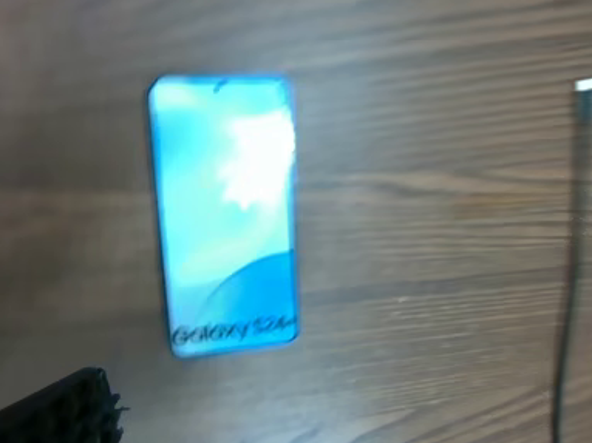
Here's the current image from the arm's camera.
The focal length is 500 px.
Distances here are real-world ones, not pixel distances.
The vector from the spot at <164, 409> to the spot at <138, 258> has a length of 4 inches.
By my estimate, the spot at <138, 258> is 12 inches from the camera.
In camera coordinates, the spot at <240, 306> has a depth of 12 inches.
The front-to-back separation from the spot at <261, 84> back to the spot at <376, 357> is 2 inches.
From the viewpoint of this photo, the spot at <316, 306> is 13 inches away.
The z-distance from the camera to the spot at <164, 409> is 12 inches.
